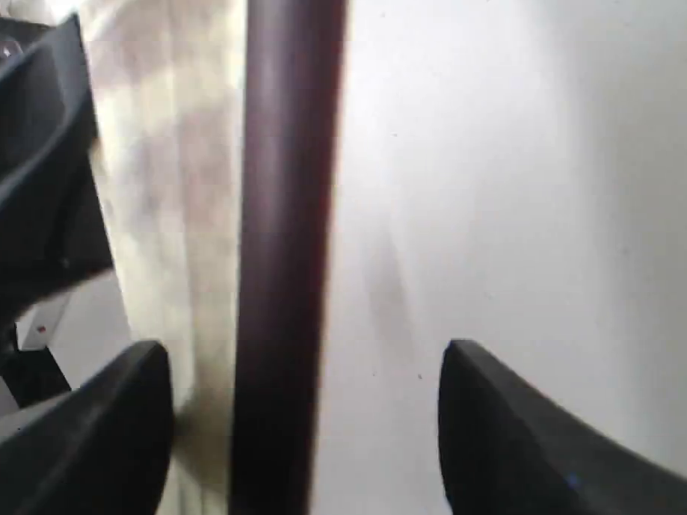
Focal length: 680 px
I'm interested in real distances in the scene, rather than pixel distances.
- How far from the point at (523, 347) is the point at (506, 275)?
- My estimate is 2.6 cm.
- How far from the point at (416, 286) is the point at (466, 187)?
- My estimate is 4.9 cm.
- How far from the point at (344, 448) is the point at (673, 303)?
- My estimate is 17.8 cm.
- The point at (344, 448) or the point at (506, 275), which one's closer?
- the point at (506, 275)
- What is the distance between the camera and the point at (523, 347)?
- 24.3 cm or so.
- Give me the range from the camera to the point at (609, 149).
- Maybe 21.3 cm.
